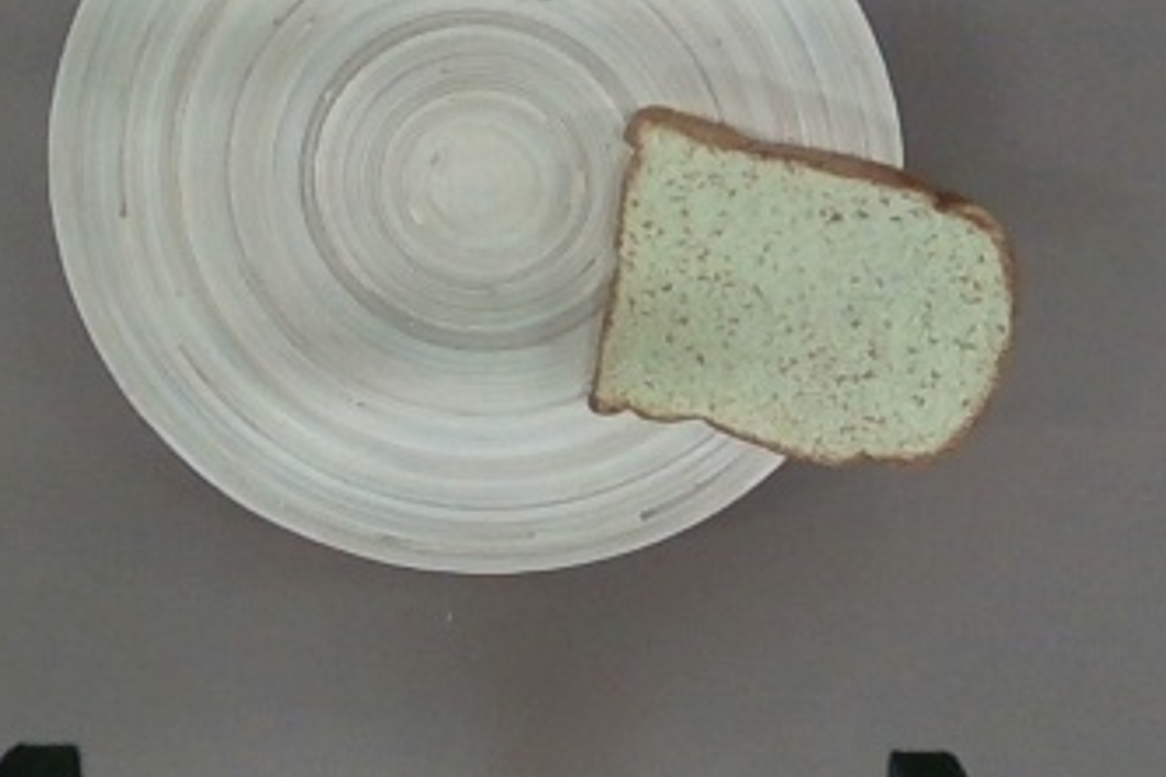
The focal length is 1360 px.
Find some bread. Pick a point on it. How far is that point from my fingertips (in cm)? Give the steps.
Where the fingertips would meet: pixel (492, 776), depth ≈ 16.4 cm
Bread: pixel (814, 302), depth ≈ 47.9 cm
Ahead = object depth - fingertip depth = 47.9 - 16.4 = 31.5 cm
Right of the fingertips ≈ 9.3 cm
Down from the fingertips ≈ -4.8 cm
Total distance = √(ahead² + right² + down²) = √(31.5² + 9.3² + (-4.8)²) = 33.2 cm
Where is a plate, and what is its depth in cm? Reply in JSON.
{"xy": [376, 183], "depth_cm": 50.5}
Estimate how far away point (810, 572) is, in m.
0.583
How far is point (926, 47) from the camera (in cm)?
49.9
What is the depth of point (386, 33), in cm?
48.7
